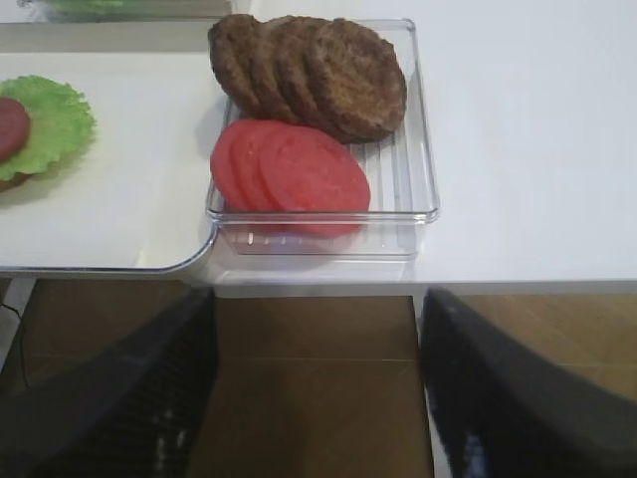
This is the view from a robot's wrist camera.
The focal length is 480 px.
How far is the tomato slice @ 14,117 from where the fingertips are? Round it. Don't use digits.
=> Thirty-three centimetres
